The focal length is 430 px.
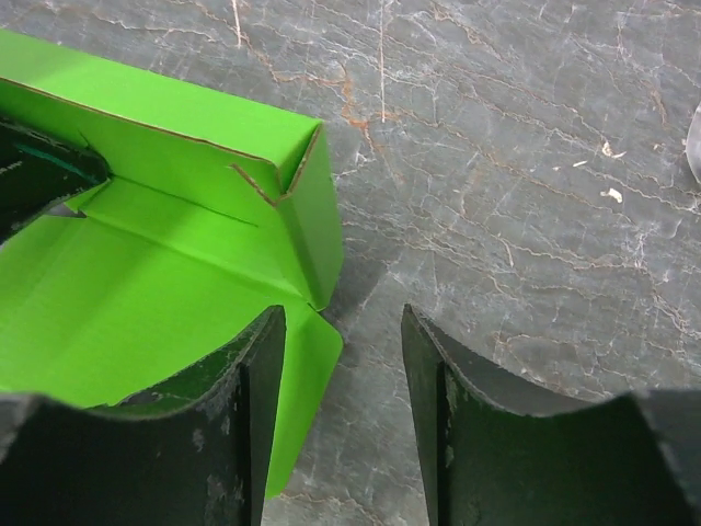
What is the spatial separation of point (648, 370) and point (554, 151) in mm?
113

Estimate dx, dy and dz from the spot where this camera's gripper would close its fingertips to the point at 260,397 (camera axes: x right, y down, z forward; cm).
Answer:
(-2.0, 1.6, -4.1)

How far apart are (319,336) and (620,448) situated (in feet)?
0.48

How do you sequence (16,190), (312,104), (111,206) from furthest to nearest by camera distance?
(312,104)
(111,206)
(16,190)

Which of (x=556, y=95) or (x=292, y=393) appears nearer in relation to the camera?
(x=292, y=393)

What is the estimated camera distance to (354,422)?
0.18 meters

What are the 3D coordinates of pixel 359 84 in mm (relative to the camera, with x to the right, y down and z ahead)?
(6, -94, 226)

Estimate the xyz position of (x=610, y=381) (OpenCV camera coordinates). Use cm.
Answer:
(11.8, 5.3, 19.1)

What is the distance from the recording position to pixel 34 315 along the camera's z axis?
17.9 cm

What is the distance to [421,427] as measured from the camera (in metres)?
0.12

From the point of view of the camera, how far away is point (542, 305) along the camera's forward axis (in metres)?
0.20

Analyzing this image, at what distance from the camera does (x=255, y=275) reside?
0.18m

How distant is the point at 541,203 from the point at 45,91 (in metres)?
0.20

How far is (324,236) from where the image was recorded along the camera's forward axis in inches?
5.91

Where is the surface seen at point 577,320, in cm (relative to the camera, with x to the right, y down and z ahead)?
(10.6, 2.6, 19.7)

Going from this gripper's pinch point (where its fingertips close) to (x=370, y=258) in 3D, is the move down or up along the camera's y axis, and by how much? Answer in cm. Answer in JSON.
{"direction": "up", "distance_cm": 2.1}

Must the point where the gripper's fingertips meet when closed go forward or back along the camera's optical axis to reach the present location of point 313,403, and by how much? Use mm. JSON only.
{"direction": "forward", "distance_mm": 31}

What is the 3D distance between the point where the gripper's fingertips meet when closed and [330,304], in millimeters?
47

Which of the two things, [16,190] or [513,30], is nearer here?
[16,190]

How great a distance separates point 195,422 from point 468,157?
0.627 ft

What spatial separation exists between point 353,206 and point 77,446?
176mm

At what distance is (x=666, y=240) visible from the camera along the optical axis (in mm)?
208

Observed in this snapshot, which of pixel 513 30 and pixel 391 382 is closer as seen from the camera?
pixel 391 382

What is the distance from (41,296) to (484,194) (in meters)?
0.21

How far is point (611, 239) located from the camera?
0.21 m

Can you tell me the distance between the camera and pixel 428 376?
10.4 centimetres

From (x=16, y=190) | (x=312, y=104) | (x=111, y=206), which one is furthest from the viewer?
(x=312, y=104)
